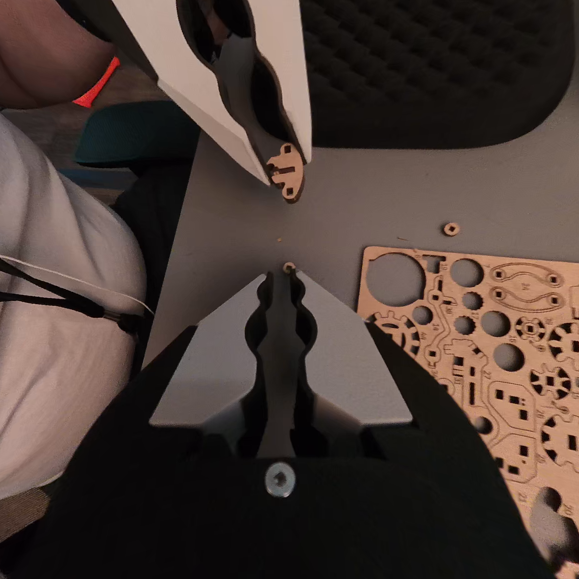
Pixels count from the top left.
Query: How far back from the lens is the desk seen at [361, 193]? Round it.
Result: 6 inches
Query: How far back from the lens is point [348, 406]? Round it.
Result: 3 inches
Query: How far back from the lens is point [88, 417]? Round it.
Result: 9 inches
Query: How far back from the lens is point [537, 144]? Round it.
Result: 6 inches
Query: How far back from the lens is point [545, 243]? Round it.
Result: 6 inches
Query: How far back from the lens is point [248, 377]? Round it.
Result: 3 inches
